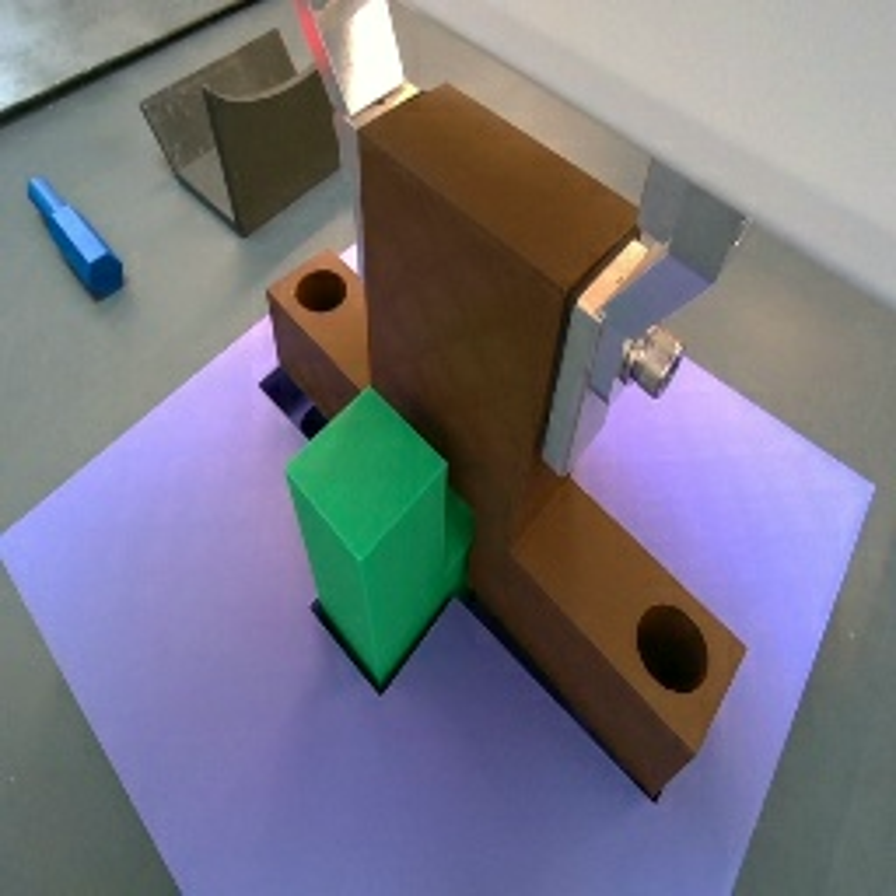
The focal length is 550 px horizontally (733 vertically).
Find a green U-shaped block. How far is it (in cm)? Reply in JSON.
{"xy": [386, 537], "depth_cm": 12.9}
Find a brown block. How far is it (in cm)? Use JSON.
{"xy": [323, 355], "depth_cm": 20.0}
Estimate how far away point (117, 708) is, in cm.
16.4
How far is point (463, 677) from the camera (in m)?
0.170
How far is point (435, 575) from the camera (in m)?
0.165
